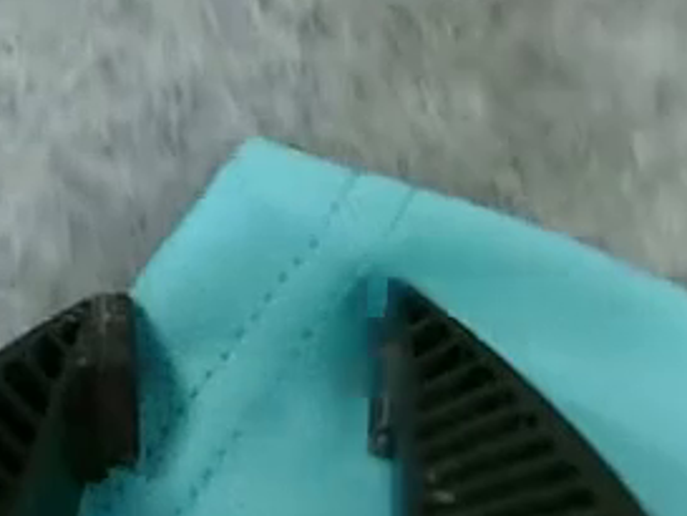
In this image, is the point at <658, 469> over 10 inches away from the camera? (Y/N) N
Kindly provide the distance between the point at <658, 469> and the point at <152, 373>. 2 inches
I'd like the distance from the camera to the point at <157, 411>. 5 inches
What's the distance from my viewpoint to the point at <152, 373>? 5 inches
